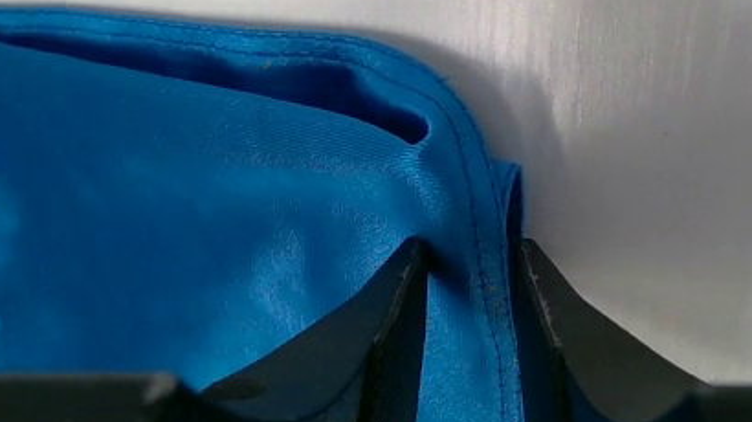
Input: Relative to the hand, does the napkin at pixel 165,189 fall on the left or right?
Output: left
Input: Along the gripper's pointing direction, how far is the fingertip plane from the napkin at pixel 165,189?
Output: roughly 0.032 metres
